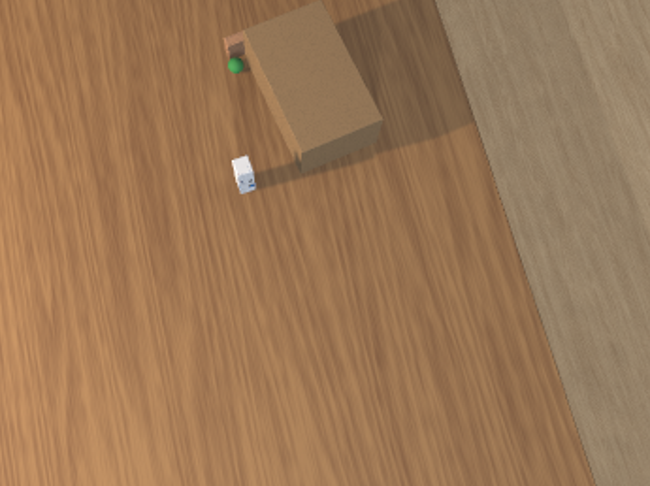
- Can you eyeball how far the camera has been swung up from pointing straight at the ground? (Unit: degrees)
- 15°
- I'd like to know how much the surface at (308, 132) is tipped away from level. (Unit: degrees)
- 0°
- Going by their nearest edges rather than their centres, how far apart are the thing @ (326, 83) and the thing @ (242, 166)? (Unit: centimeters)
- 7.0 cm
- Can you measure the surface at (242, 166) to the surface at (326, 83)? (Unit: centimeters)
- 17.3 cm
